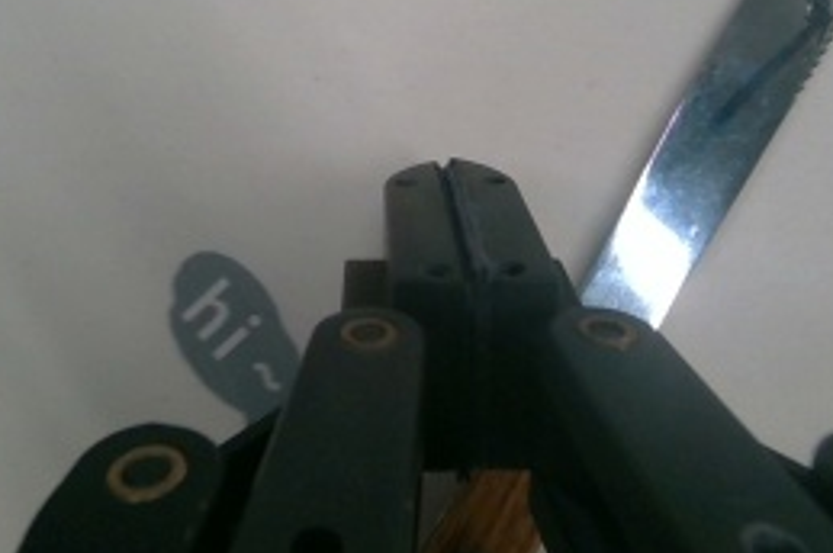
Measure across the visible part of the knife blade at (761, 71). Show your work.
Actual size ≈ 1.5 cm
Edge pixels: (716, 44), (796, 92)
Apparent size = √((796 − 716)² + (92 − 44)²) = 93 px
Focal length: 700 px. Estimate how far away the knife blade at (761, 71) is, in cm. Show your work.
Depth = focal length × actual size ÷ apparent size = 700 × 1.5 ÷ 93 = 11.3 cm
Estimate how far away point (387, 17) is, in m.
0.126
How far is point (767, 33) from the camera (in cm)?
11.8
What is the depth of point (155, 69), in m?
0.130
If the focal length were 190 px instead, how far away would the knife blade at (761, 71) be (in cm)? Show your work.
Depth = focal length × actual size ÷ apparent size = 190 × 1.5 ÷ 93 = 3.1 cm
